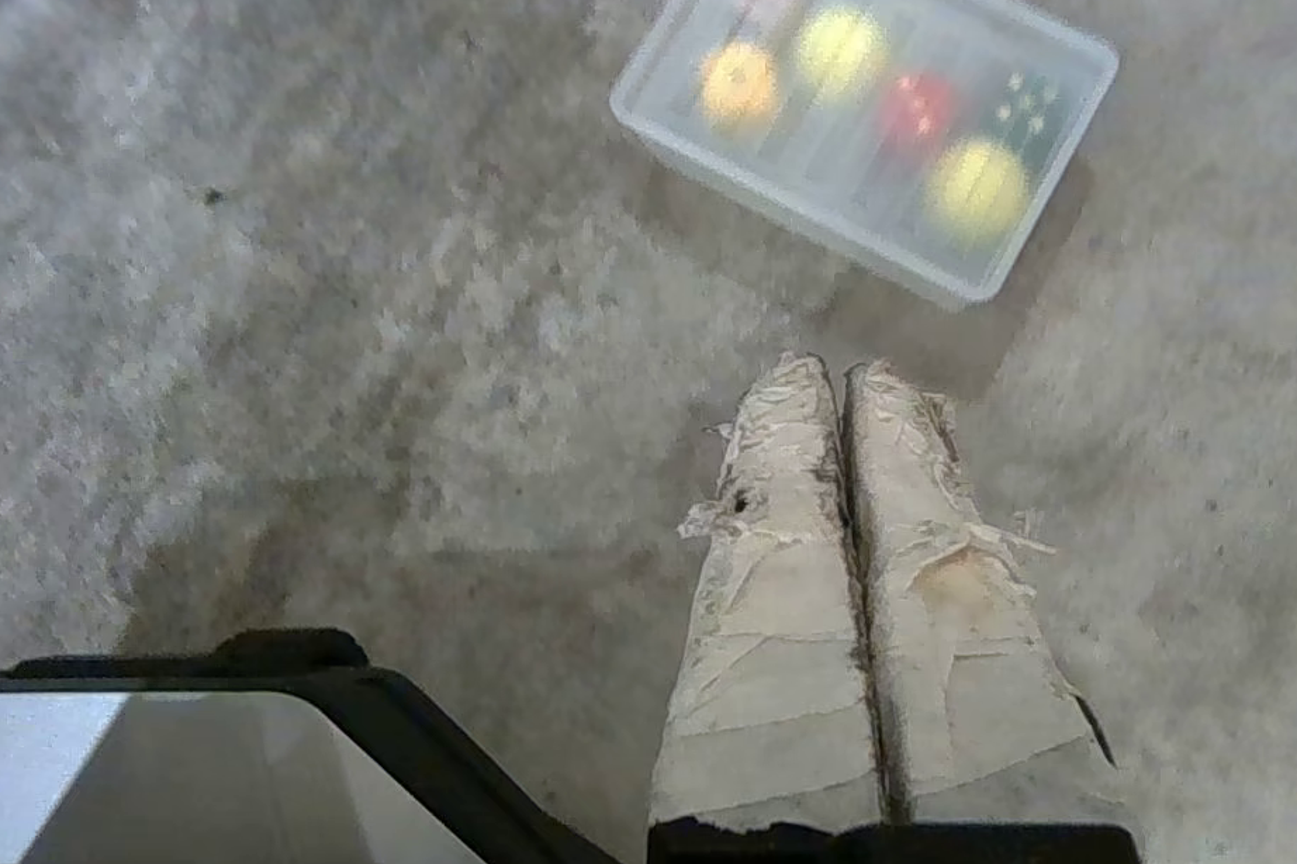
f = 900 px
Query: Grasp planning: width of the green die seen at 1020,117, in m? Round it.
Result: 0.05 m
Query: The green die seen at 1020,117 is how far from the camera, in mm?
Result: 565 mm
